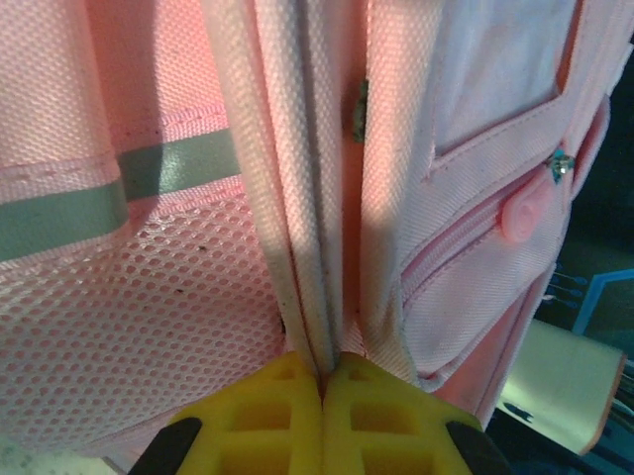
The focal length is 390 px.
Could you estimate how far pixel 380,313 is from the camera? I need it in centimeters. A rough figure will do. about 9 cm
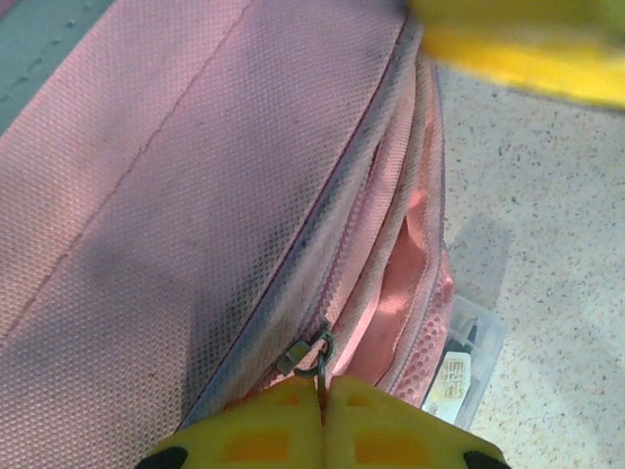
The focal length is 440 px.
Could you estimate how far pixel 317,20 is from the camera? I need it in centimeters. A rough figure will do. about 9 cm
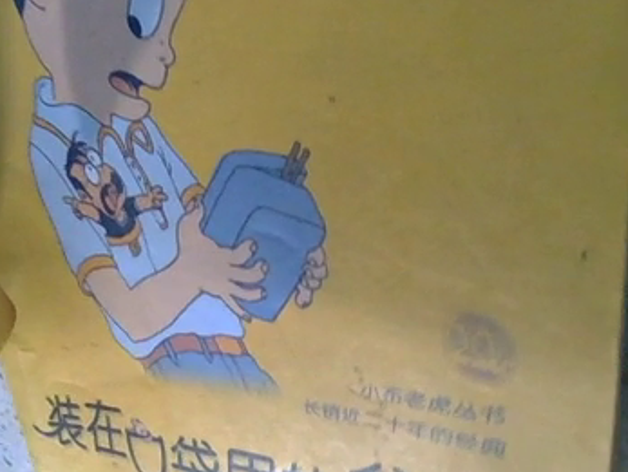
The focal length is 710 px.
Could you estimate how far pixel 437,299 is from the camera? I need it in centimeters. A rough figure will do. about 10 cm
